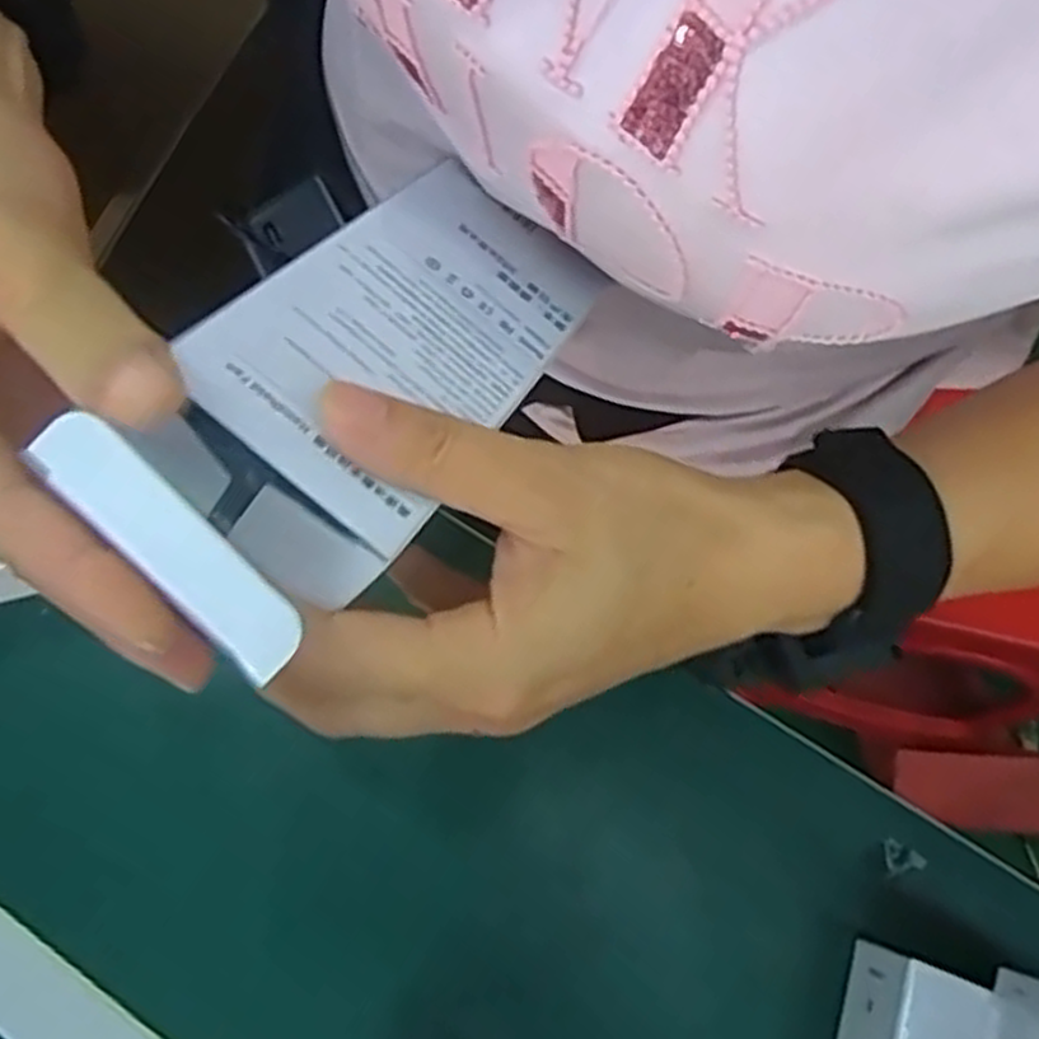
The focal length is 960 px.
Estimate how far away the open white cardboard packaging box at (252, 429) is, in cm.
27.1
